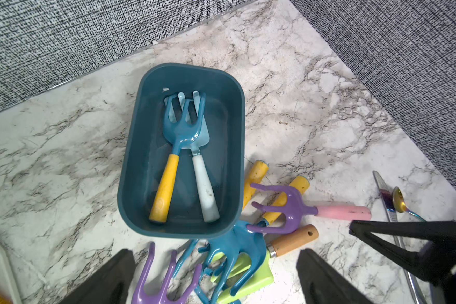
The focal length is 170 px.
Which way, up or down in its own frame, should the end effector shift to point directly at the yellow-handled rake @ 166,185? You'd move down.
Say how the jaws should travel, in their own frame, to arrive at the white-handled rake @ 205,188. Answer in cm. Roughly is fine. The gripper should go 1 centimeter to the left, 7 centimeters down and 16 centimeters forward.
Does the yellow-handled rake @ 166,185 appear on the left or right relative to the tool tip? It's left for the yellow-handled rake @ 166,185.
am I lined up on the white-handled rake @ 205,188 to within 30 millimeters no
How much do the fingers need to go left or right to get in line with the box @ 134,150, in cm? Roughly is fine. Maybe 11 centimeters to the left.
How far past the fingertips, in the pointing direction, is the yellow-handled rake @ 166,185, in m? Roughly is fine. Something like 0.15 meters.
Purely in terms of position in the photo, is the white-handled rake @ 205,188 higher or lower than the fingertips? In the photo, the white-handled rake @ 205,188 appears higher than the fingertips.
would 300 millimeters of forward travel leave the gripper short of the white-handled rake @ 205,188 no
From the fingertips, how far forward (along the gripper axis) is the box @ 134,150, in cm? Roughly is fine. Something like 16 centimeters.
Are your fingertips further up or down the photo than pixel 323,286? In the photo, the fingertips appear further up.
